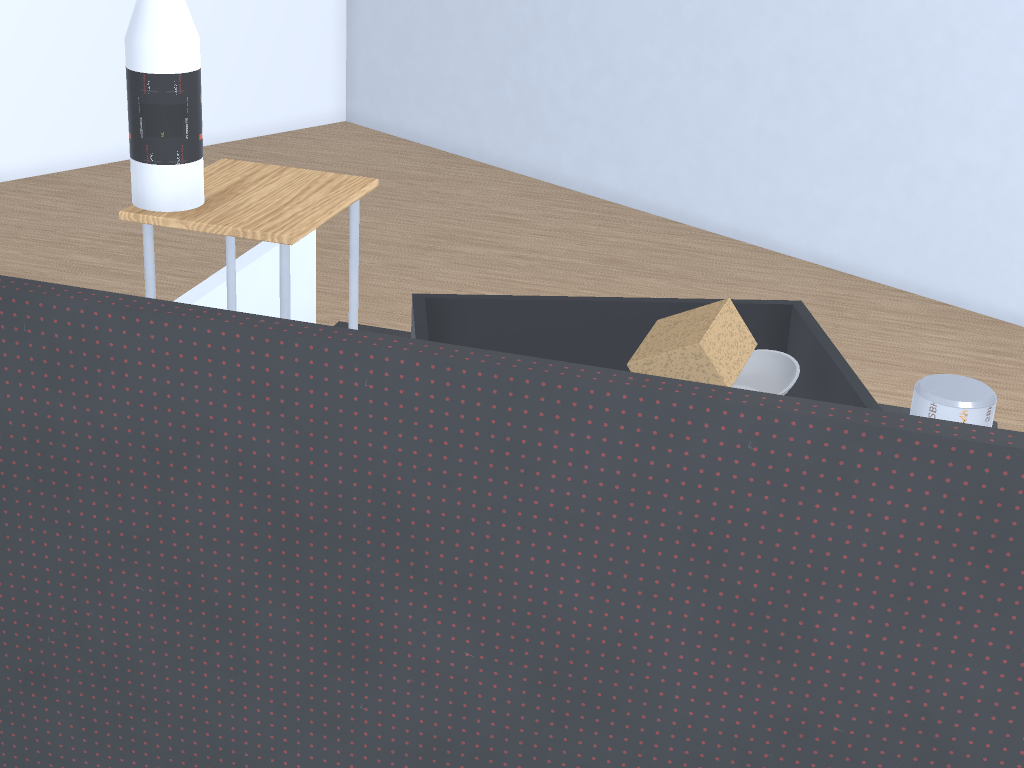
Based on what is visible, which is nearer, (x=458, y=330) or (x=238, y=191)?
(x=238, y=191)

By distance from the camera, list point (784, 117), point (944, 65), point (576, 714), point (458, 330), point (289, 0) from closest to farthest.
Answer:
1. point (576, 714)
2. point (458, 330)
3. point (944, 65)
4. point (784, 117)
5. point (289, 0)

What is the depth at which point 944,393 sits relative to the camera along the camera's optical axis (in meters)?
1.416

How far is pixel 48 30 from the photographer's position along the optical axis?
15.126 ft

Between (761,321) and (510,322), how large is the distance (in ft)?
0.846

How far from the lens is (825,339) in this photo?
150.1 cm

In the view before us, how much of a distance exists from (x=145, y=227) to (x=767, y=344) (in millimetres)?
651

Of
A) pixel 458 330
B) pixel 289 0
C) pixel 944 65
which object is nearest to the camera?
pixel 458 330

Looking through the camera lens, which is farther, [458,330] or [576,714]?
[458,330]

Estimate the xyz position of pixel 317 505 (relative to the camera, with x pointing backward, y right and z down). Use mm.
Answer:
(-838, -105, 65)

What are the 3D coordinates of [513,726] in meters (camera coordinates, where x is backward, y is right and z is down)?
(-0.855, 0.001, 0.188)

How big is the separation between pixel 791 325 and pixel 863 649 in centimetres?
84.4

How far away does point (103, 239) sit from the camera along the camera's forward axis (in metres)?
4.203

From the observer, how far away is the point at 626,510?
78.7 cm

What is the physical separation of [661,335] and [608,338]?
150mm

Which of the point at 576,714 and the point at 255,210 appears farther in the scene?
the point at 255,210

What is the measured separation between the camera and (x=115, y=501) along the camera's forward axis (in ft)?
2.870

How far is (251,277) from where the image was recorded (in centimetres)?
163.9

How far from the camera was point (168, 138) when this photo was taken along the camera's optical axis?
1271mm

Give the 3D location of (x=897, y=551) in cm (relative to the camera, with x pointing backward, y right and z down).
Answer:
(-75.4, 18.7, 8.1)

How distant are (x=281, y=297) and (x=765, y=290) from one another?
115.31 inches

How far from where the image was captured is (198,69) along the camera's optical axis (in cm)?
127.3

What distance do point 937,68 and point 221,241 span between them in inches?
76.05
